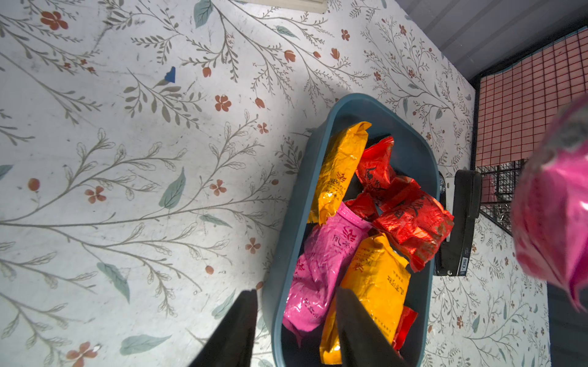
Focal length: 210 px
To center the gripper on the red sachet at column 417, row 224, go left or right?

right

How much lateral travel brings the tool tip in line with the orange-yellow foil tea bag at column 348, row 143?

right 52 mm

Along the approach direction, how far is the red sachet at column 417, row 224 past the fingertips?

around 96 mm

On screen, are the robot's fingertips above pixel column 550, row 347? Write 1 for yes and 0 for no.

1

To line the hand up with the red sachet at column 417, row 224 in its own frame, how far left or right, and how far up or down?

right 118 mm, down 33 mm

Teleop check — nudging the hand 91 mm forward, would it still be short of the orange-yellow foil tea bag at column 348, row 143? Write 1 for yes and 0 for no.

1

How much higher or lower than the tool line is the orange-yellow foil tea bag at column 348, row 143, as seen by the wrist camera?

up 31 mm

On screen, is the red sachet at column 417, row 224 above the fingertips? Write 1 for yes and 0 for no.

1

